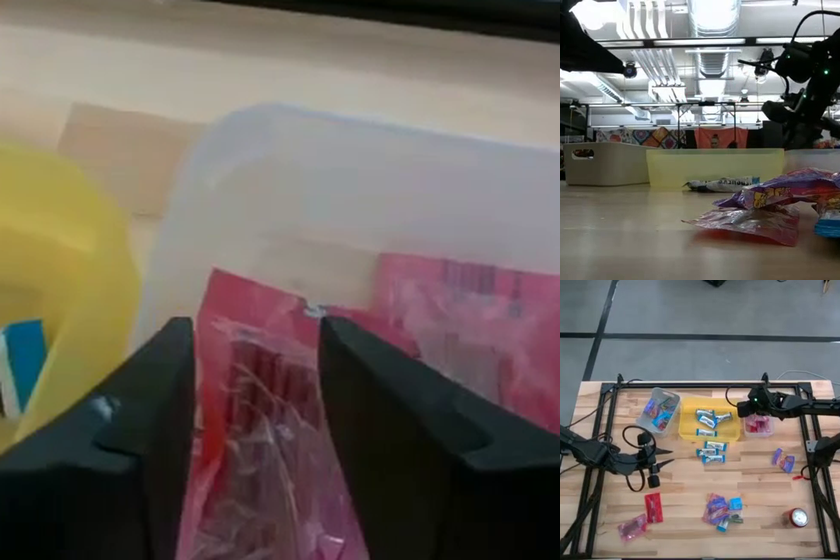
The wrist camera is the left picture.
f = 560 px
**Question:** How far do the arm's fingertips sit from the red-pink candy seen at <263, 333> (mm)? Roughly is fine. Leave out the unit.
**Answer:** 21

